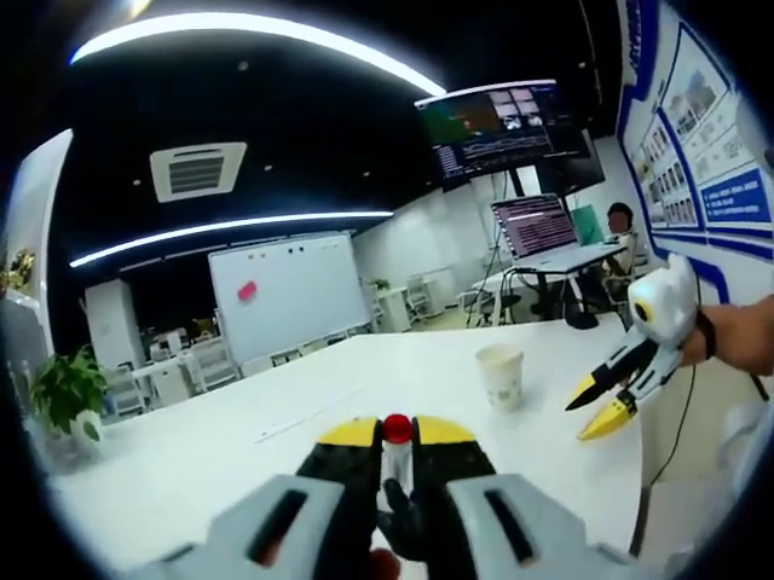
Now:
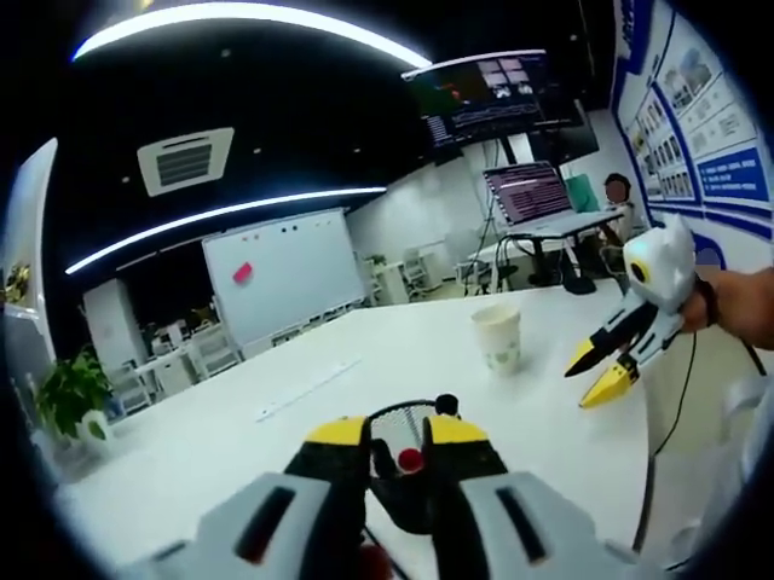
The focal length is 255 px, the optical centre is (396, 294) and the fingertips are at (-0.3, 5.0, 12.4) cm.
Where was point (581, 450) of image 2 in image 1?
[579, 480]
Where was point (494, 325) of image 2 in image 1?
[497, 364]
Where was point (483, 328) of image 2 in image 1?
[486, 366]
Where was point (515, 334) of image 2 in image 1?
[518, 372]
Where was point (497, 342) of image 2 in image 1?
[500, 380]
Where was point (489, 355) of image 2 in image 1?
[491, 393]
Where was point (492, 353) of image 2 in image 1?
[495, 390]
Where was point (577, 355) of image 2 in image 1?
[578, 390]
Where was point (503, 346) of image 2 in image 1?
[505, 384]
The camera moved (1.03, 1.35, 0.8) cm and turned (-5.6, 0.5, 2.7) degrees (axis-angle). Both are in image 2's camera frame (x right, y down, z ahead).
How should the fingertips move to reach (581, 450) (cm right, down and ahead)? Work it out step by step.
In image 1: (579, 480)
Lens distortion: too large to triangulate
Estimated depth ~ 16.1 cm
Right of the camera ~ 17.8 cm
Down from the camera ~ 15.1 cm
Offset = (right, down, depth) - fingertips = (17.8, 15.1, 16.1) - (-0.3, 5.0, 12.4) = (18.1, 10.1, 3.7) cm
Between the fingers? no
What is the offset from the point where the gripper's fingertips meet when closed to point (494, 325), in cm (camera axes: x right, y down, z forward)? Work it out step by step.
In image 1: (497, 364)
Lens distortion: small
With the camera's turn undone = (497, 364) rotated by (5.6, -0.5, -2.7) degrees = (495, 333)
Disparity in y = 333 - 325 = 8 px, too small to triangulate
Estimated depth ~ 31.8 cm
Right of the camera ~ 12.9 cm
Down from the camera ~ 4.2 cm
Offset = (right, down, depth) - fingertips = (12.9, 4.2, 31.8) - (-0.3, 5.0, 12.4) = (13.2, -0.8, 19.4) cm
Between the fingers? no
